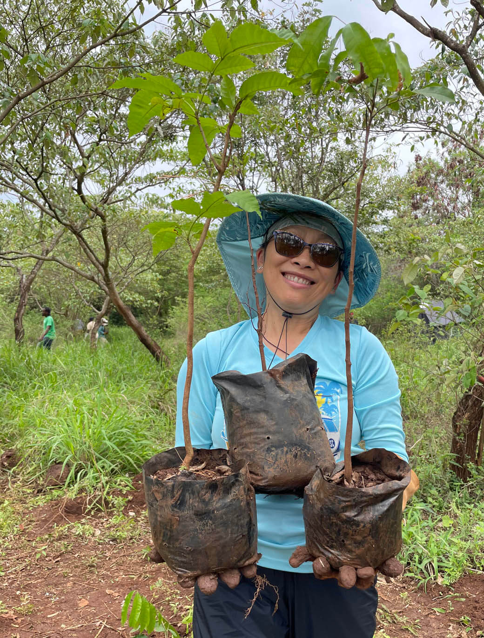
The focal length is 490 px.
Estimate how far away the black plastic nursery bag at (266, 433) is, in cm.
108.4
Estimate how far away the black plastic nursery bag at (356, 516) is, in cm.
96.9
